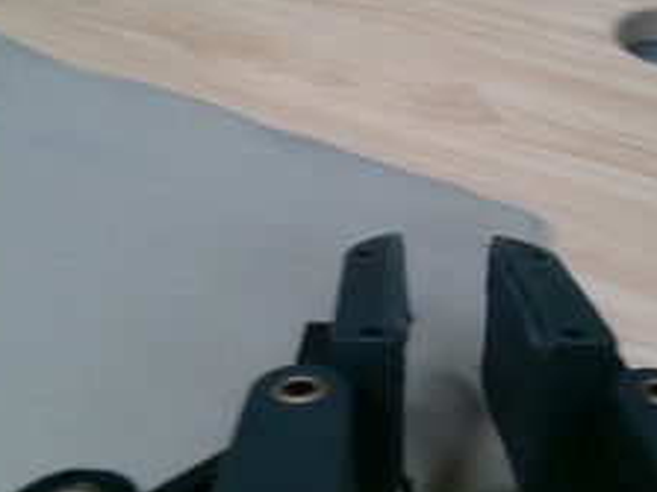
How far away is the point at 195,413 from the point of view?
7.03 inches

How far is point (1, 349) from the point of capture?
203 millimetres

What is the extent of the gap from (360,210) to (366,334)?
15.0 centimetres

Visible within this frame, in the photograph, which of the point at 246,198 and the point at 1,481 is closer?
the point at 1,481

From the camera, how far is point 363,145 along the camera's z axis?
250 millimetres

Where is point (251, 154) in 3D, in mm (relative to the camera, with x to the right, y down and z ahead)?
(-29, -35, 254)

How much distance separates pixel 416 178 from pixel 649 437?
0.18 meters

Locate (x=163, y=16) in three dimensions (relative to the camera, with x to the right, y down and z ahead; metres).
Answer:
(-0.082, -0.116, 0.338)

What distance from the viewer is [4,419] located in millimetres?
186

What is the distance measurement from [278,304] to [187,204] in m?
0.06

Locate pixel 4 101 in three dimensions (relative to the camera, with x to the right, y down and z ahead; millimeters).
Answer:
(-137, -62, 291)

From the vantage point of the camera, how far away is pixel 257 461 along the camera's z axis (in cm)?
6.0

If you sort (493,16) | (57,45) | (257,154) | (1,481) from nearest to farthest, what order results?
(1,481), (257,154), (493,16), (57,45)

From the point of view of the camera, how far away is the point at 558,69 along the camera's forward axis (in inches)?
10.52

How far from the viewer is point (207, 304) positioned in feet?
0.68

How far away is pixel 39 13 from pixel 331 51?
0.17m

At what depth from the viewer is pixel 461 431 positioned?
165mm

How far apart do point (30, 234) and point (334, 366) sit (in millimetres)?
193

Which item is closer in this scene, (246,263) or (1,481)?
(1,481)

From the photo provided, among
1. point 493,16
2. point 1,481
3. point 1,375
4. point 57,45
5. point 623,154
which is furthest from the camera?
point 57,45

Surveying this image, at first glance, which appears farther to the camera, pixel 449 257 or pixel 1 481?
pixel 449 257

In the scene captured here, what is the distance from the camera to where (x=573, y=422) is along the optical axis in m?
0.07

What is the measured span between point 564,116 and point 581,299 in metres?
0.18
